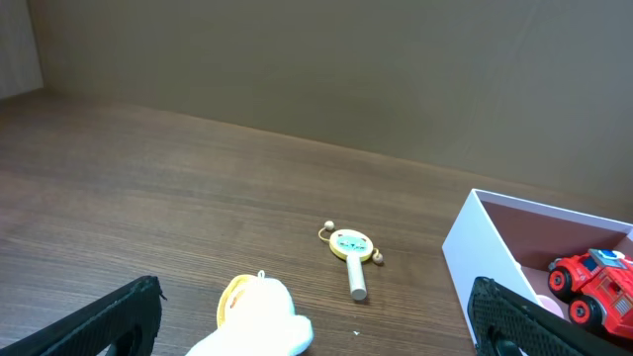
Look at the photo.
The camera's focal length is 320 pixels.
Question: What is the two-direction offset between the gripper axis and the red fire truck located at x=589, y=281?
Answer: It's 11.4 in right and 6.8 in down.

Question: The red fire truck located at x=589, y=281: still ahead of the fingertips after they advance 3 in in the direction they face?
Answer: yep

